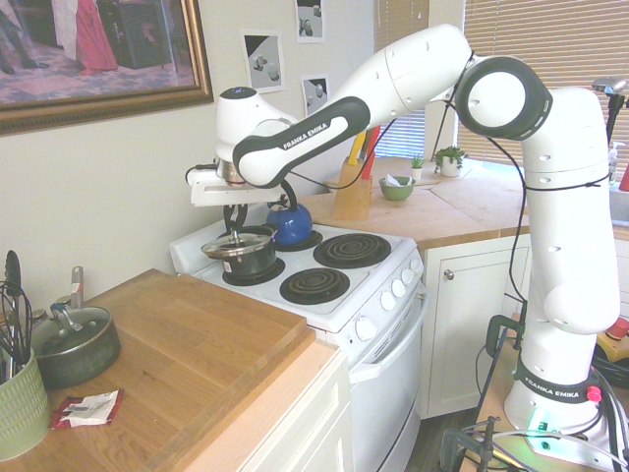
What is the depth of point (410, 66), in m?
0.579
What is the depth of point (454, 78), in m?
0.581
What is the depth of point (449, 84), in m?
0.590
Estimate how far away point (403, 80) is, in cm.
58.9
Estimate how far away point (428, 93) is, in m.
0.600
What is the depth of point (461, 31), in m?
0.567
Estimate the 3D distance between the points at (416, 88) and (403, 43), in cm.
6.9
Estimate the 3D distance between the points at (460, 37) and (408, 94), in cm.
10.2
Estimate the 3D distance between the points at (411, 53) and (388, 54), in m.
0.037
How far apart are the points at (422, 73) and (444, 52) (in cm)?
4.0
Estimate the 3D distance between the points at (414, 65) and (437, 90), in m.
0.055
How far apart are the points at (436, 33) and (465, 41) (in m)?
0.042
